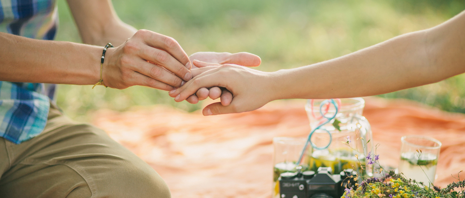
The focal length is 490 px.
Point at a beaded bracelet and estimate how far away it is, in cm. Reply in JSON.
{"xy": [102, 65], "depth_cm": 82.2}
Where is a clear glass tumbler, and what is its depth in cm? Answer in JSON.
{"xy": [419, 158], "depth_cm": 84.5}
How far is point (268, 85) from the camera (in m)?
0.81
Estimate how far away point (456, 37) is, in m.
0.77
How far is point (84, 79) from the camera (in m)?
0.82
